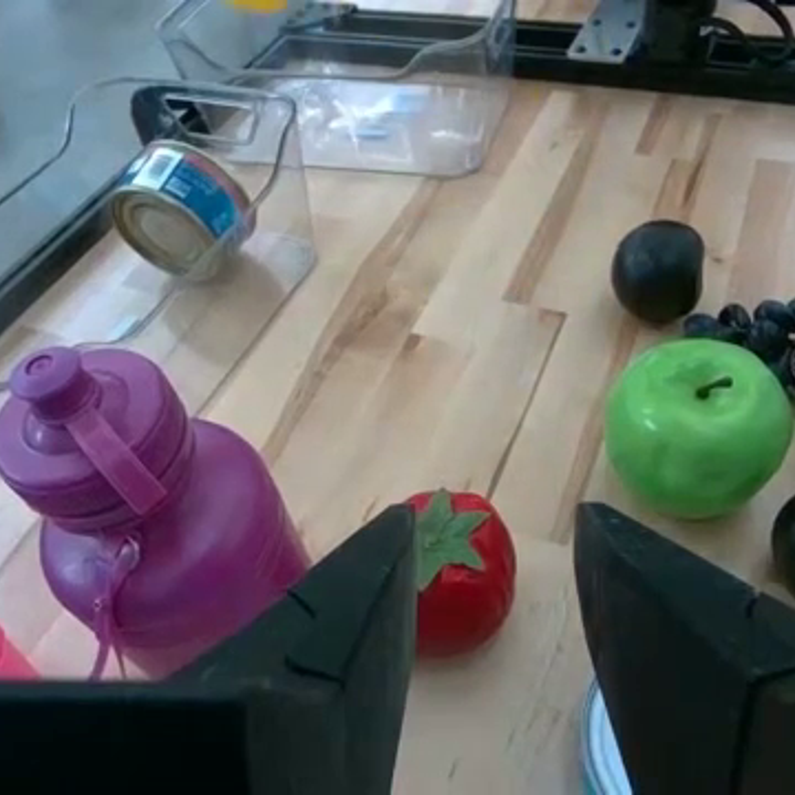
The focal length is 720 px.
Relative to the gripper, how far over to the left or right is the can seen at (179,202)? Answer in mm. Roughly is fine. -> Left by 166 millimetres
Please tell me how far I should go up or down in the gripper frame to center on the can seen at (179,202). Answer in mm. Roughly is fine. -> Up by 23 millimetres
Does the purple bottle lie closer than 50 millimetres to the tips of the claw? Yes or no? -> No
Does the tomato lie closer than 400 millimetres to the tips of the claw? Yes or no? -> Yes
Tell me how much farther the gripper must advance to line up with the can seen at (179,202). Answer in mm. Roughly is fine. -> 352 millimetres
